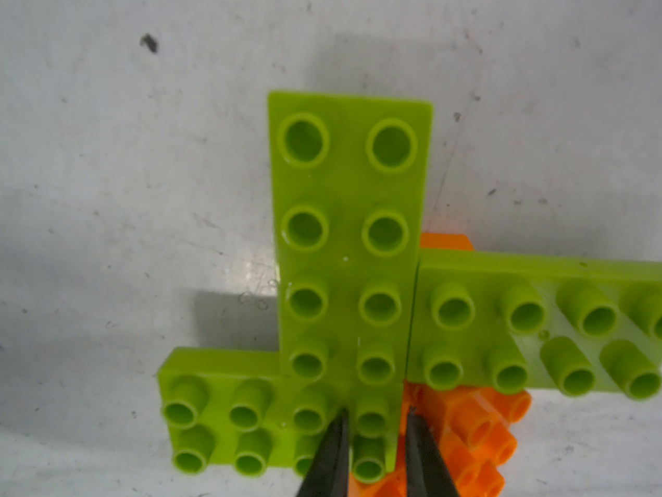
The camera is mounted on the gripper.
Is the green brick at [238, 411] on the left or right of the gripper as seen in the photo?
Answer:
left
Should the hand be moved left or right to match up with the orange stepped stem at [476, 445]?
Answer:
Right, no doubt.
